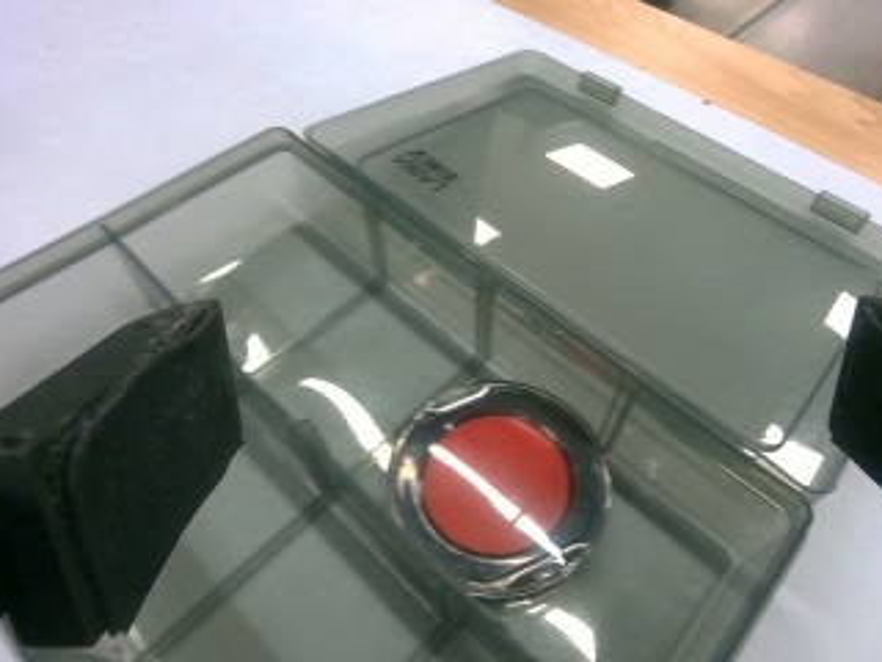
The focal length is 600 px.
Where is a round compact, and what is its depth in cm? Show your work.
Position in the image: (500, 473)
Edge pixels: (424, 408), (580, 564)
Size in the image = sqrt((580 - 424)^2 + (564 - 408)^2) = 221 px
True size: about 6.1 cm
Depth = focal length * true size / size in the image = 600 * 6.1 / 221 = 16.6 cm
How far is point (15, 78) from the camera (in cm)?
28.6
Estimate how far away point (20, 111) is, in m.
0.27
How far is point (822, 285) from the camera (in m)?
0.22
